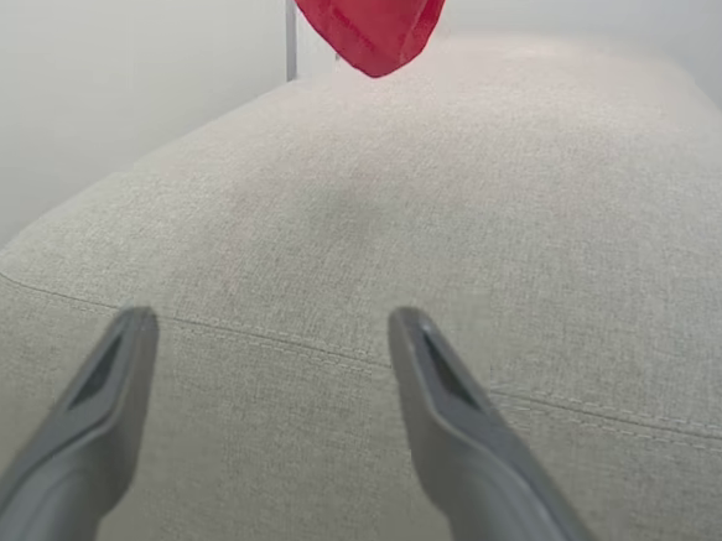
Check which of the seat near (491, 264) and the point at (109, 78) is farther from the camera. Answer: the point at (109, 78)
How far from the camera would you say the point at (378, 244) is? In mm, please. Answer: 339 mm
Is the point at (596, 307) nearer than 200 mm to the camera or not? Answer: nope
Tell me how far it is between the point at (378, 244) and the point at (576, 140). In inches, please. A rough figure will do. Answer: 9 in
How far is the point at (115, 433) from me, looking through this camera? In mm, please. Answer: 79 mm
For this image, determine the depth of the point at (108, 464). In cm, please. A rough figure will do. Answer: 8 cm
